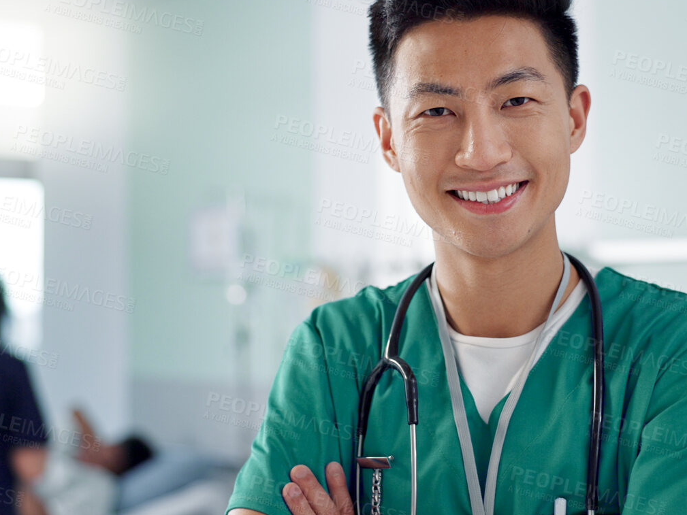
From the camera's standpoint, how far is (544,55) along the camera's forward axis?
1164mm

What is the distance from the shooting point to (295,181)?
4.57 metres

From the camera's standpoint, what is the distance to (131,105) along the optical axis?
535 cm

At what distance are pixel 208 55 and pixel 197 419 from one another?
70.2 inches

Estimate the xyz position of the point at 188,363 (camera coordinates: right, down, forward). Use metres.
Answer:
(-0.77, 0.53, 5.05)

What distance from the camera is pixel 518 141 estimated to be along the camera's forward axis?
3.74ft

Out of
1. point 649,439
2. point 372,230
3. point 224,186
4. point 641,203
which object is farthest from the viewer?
point 224,186

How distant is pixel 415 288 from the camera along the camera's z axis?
129 centimetres

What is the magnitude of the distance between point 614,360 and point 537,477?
166 mm

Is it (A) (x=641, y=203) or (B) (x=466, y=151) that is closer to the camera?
(B) (x=466, y=151)

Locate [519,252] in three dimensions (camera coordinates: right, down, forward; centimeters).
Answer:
(21, -1, 119)

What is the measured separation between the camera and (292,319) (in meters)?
4.55

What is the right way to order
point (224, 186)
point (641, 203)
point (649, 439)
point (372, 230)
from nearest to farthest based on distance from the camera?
point (649, 439) → point (641, 203) → point (372, 230) → point (224, 186)

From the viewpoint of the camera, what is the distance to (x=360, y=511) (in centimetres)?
121

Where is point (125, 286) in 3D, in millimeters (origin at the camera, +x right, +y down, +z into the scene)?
(-1150, 151, 5390)

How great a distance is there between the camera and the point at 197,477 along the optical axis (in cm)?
443

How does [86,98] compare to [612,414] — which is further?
[86,98]

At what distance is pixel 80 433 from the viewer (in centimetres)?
484

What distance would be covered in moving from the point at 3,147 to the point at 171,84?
893 mm

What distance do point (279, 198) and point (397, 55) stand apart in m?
3.45

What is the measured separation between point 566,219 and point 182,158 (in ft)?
7.78

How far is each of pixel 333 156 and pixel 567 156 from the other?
3.23m
